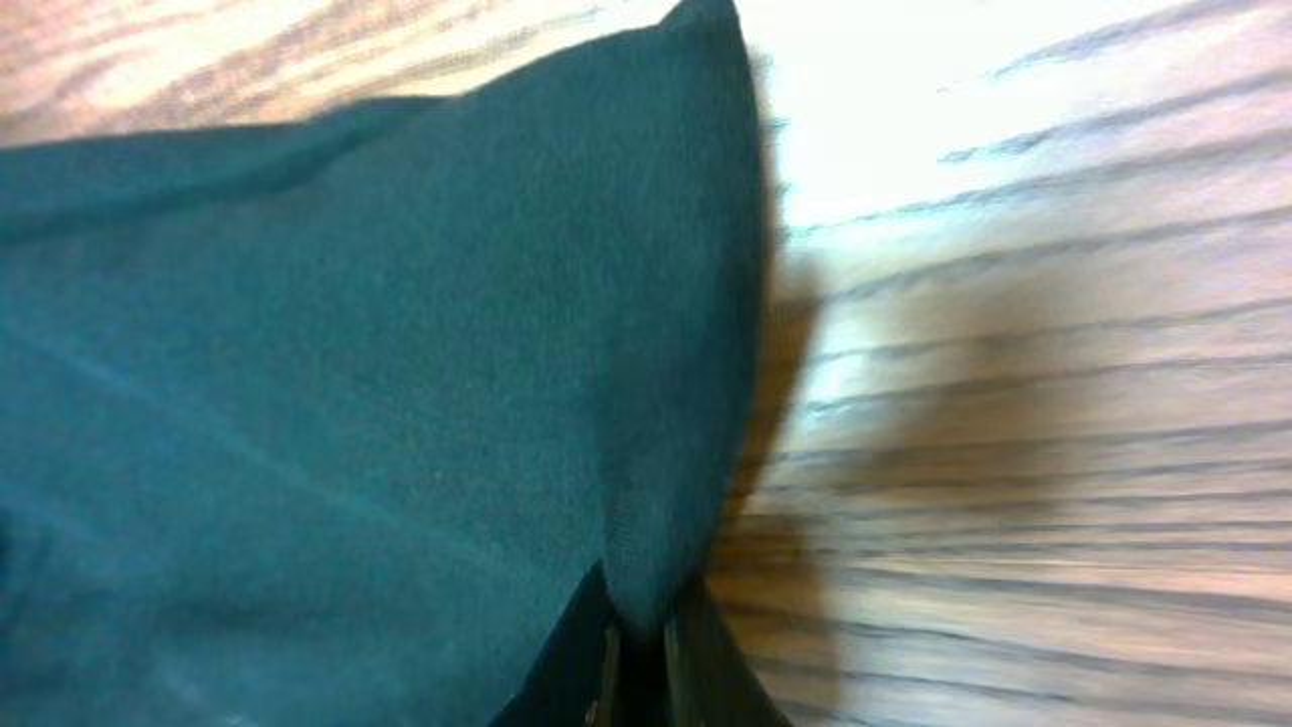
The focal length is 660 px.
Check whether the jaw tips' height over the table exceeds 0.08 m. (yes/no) no
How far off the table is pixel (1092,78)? roughly 0.000 m
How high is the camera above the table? roughly 0.118 m
